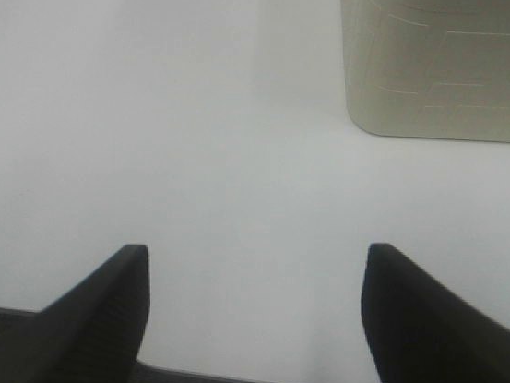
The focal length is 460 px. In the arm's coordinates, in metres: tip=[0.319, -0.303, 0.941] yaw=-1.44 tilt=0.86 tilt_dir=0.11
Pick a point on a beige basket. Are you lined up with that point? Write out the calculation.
Beige basket: at (444, 44)
Spot straight below the gripper: (239, 357)
Error right in the image ≈ 0.133 m
Error up in the image ≈ 0.183 m
Image right, in the arm's axes = (cos(yaw), sin(yaw)) = (cos(-1.44), sin(-1.44)) = (0.130, -0.991)
Image up, in the arm's axes = (-sin(yaw), cos(yaw)) = (0.991, 0.130)
Move = error right * image right + error up * image up = 0.133 * (0.130, -0.991) + 0.183 * (0.991, 0.130) = (0.199, -0.108) m
Target = tip + move = (0.319, -0.303) + (0.199, -0.108) = (0.518, -0.411) m
Length of the move = sqrt(0.199^2 + (-0.108)^2) = 0.226 m
Lined up (within 0.02 m)? 0.226 >= 0.02, so no
